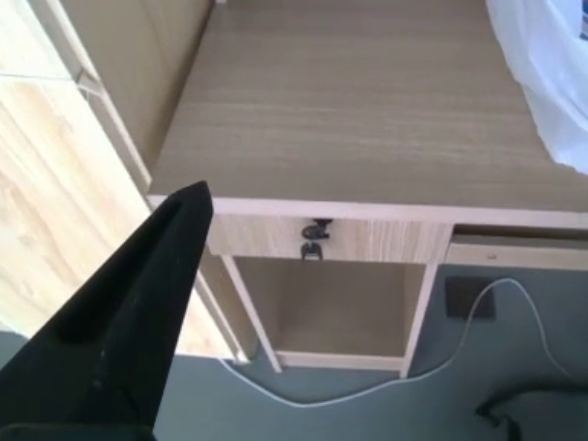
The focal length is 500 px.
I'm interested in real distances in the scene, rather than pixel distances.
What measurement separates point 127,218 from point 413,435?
731 mm

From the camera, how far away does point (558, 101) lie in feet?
1.501

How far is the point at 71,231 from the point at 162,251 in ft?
2.059

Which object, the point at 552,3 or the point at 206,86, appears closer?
the point at 552,3

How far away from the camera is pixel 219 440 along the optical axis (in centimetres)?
105.3

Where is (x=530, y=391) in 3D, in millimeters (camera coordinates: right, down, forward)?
(502, 366, 1036)

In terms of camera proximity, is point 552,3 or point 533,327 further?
point 533,327

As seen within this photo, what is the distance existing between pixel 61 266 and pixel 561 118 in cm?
68.7

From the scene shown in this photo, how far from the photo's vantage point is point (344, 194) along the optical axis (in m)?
0.499

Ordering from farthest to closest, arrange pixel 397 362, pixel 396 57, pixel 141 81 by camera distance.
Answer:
pixel 397 362
pixel 396 57
pixel 141 81

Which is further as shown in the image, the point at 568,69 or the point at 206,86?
the point at 206,86

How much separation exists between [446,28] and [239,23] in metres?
0.268

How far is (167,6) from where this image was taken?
0.583m

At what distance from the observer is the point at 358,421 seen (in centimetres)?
104.4

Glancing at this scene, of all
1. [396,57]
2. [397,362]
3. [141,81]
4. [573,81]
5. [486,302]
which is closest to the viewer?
[573,81]

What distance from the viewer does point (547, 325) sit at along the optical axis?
3.623 feet

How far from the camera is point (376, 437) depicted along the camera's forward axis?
40.29 inches

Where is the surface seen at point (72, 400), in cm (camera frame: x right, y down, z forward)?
(-3.1, 2.6, 7.6)

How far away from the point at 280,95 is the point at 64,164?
0.778ft

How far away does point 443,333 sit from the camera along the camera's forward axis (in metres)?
1.120

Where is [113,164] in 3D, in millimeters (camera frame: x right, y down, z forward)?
(-183, -57, 543)

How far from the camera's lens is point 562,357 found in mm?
1063

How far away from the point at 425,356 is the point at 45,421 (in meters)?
1.108
